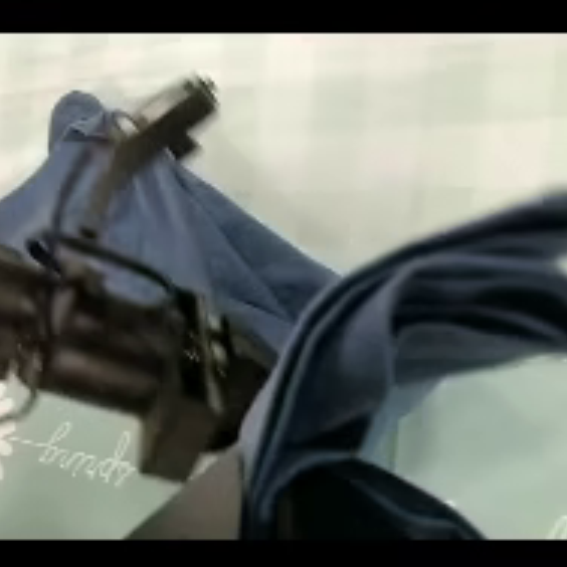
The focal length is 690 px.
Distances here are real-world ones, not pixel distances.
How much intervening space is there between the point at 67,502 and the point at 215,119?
0.332 metres

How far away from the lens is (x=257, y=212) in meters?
0.510

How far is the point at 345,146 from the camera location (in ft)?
1.594

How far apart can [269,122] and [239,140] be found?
1.07 inches

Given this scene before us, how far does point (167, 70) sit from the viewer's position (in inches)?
22.27

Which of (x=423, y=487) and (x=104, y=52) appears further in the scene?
(x=104, y=52)

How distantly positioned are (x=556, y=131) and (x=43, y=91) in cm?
43.6

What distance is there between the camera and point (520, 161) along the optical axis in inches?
17.01

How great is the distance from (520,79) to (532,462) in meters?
0.232

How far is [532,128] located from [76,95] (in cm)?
37.9

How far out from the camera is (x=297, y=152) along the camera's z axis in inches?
19.78

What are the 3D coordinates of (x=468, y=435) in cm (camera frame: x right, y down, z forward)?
(11.3, 9.3, 42.1)

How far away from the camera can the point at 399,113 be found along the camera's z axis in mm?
471

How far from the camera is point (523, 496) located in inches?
15.85

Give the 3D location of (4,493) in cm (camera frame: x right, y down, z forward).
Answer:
(-24.5, 18.4, 58.9)

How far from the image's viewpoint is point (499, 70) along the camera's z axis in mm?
445

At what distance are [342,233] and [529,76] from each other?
14.8 centimetres

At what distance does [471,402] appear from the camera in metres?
0.423

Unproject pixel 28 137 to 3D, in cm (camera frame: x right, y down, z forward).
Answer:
(-23.1, -13.3, 62.9)

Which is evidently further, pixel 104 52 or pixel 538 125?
pixel 104 52
